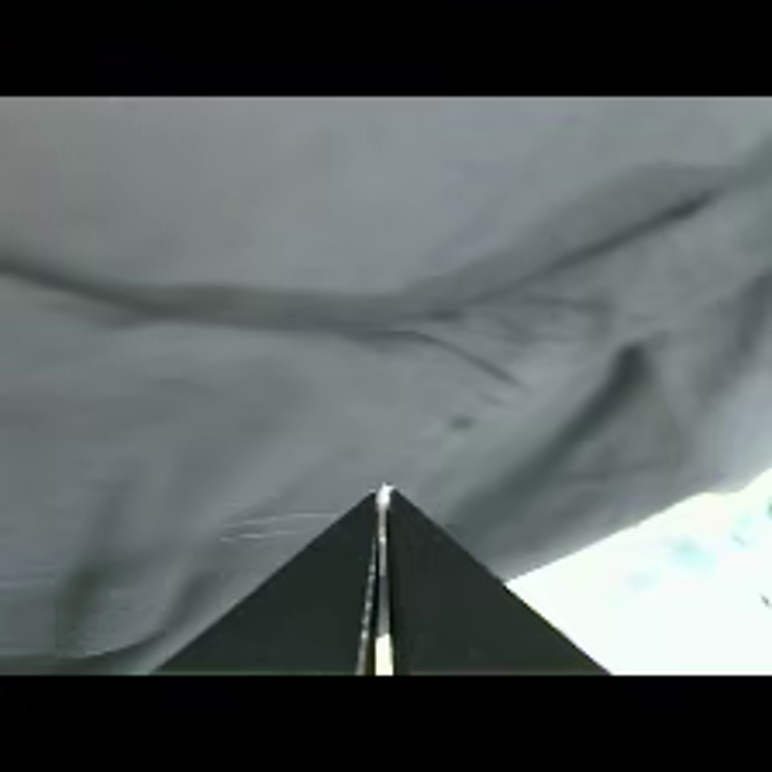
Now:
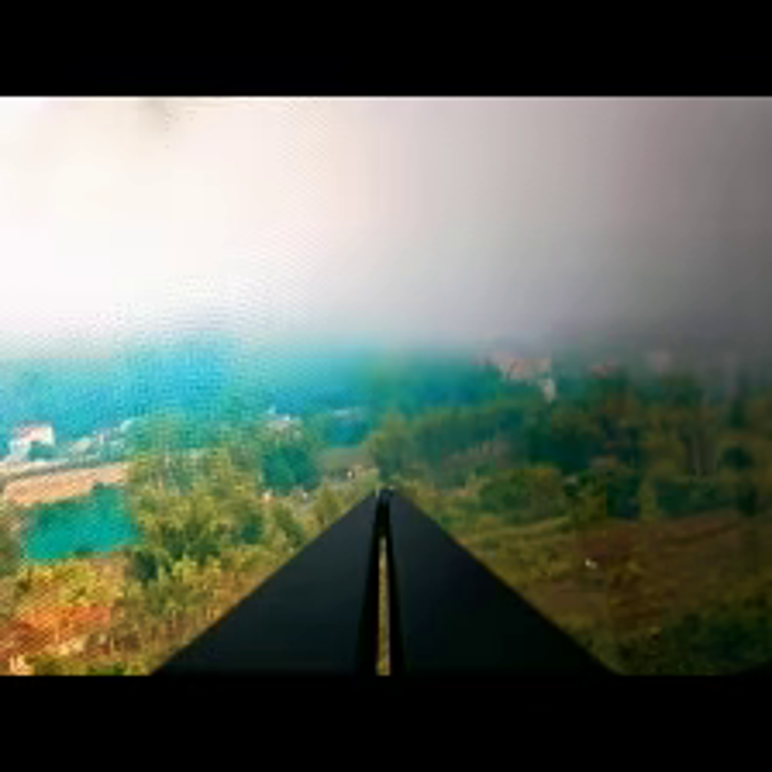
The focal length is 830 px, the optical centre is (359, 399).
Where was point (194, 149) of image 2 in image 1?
out of view
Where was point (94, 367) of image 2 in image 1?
out of view
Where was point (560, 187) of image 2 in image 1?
out of view
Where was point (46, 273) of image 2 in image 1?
out of view
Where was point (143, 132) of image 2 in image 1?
out of view
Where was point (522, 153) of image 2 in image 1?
out of view
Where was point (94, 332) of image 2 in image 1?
out of view
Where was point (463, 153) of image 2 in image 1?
out of view
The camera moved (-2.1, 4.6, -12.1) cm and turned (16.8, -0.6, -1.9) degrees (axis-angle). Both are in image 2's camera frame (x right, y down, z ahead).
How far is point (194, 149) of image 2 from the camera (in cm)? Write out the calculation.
Match in image 1: out of view, so can't triangulate
Depth by eye ≈ 30.1 cm
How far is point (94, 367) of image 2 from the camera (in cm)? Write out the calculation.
Match in image 1: out of view, so can't triangulate
Depth by eye ≈ 29.4 cm
